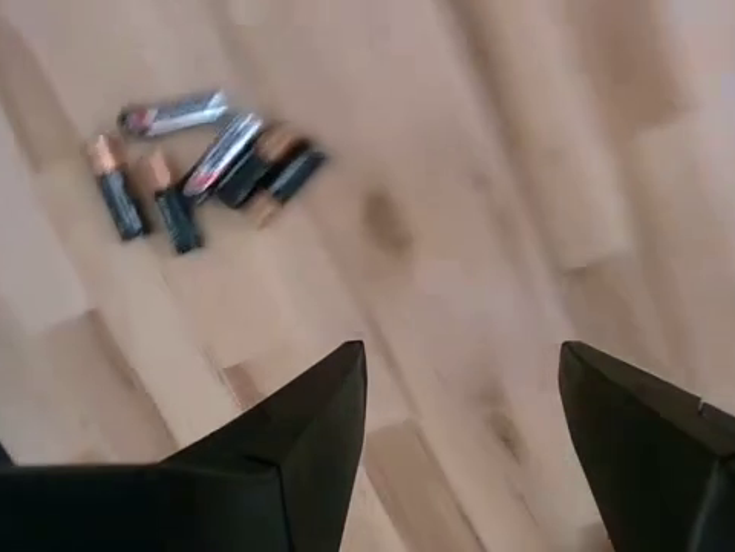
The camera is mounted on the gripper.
The surface at (x=245, y=138) and the surface at (x=470, y=247) are 4.6 in apart.
The distance from the camera to the surface at (x=126, y=213) is 10.0 in.
Seen from the camera, the surface at (x=536, y=523) lies at a depth of 10.7 in.
